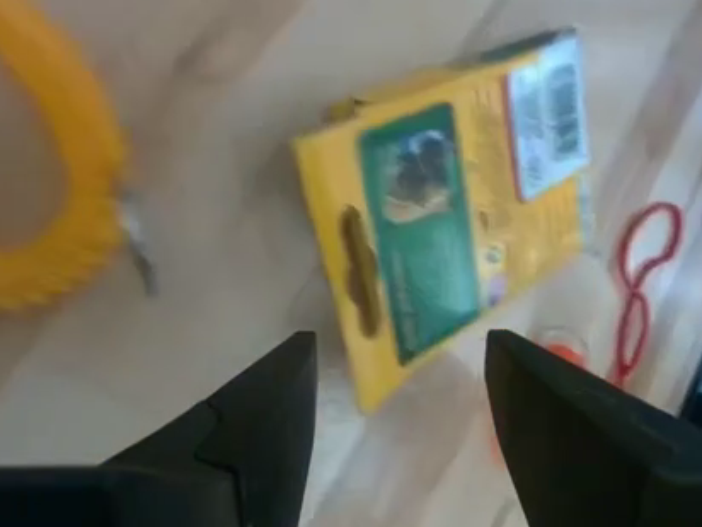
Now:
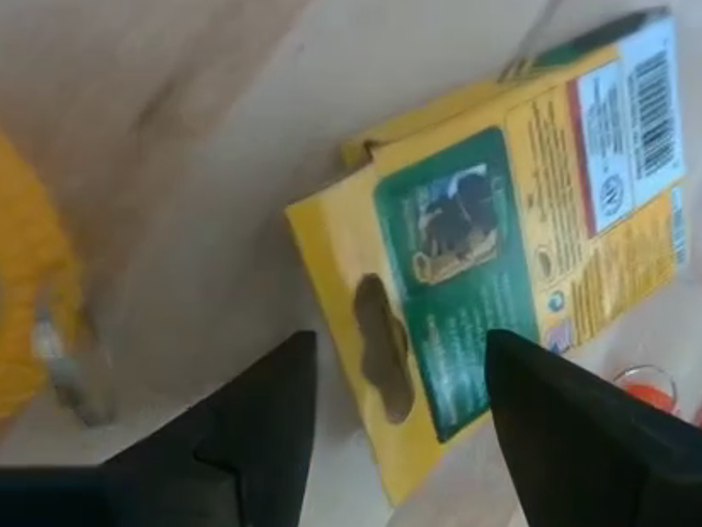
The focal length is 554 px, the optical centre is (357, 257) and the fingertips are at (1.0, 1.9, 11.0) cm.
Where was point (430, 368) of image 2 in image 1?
[396, 297]
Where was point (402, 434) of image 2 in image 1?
[372, 349]
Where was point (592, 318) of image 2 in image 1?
[520, 274]
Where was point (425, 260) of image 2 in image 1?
[393, 202]
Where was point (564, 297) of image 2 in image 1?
[499, 252]
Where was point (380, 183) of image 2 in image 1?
[362, 134]
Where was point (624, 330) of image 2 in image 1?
[545, 291]
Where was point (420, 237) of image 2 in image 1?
[389, 183]
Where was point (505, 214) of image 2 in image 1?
[454, 174]
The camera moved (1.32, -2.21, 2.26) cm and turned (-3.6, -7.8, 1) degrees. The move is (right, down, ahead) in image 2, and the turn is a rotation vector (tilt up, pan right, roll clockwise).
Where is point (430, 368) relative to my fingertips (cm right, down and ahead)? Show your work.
Match in image 1: (396, 297)
Lens distortion: small
Corrected for the turn = (396, 297) rotated by (3.6, 7.8, -1) degrees = (473, 261)
Disparity in y = 261 - 368 = -107 px
Pixels from centre = 261 - 257 = 4 px
Depth = (focal length · move down - pixels from centre · move ahead) / disparity = (554 · (-2.21) - 4 · 2.26) / (-107) = (-1224.34 - 9.04) / (-107) = -1233.38 / (-107) = 11.5 cm
Right of the camera = (x - centre x) · depth / focal length = (430 - 357) · 11.5 / 554 = 1.5 cm
Down from the camera = (y - centre y) · depth / focal length = (368 - 257) · 11.5 / 554 = 2.3 cm
Offset = (right, down, depth) - fingertips = (1.5, 2.3, 11.5) - (1.0, 1.9, 11.0) = (0.5, 0.4, 0.5) cm
Between the fingers? yes
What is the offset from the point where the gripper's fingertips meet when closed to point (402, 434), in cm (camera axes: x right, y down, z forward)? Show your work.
Match in image 1: (372, 349)
Lens distortion: small
Corrected for the turn = (372, 349) rotated by (3.6, 7.8, -1) degrees = (449, 314)
Disparity in y = 314 - 434 = -120 px
Pixels from centre = 314 - 257 = 57 px
Depth = (focal length · move down - pixels from centre · move ahead) / disparity = (554 · (-2.21) - 57 · 2.26) / (-120) = (-1224.34 - 128.82) / (-120) = -1353.16 / (-120) = 11.3 cm
Right of the camera = (x - centre x) · depth / focal length = (402 - 357) · 11.3 / 554 = 0.9 cm
Down from the camera = (y - centre y) · depth / focal length = (434 - 257) · 11.3 / 554 = 3.6 cm
Offset = (right, down, depth) - fingertips = (0.9, 3.6, 11.3) - (1.0, 1.9, 11.0) = (-0.1, 1.7, 0.3) cm
Between the fingers? maybe
